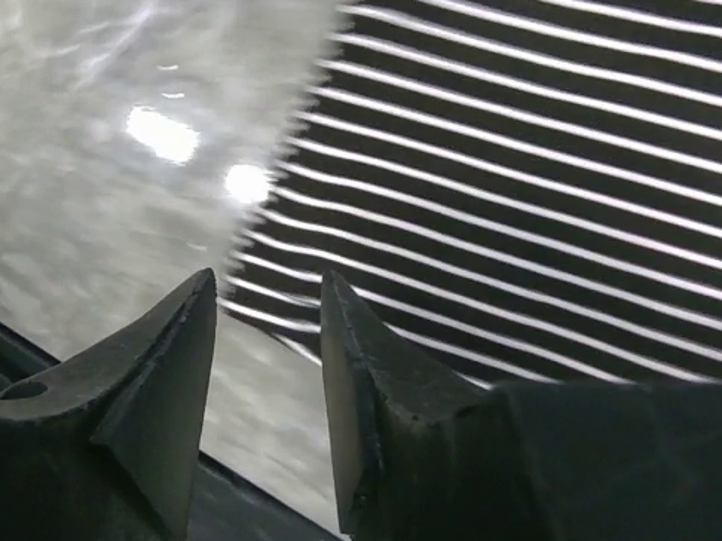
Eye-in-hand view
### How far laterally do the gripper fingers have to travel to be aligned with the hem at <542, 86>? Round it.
Right 9 centimetres

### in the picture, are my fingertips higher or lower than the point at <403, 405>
Higher

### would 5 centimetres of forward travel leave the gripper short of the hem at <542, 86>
Yep

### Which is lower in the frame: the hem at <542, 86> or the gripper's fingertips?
The gripper's fingertips

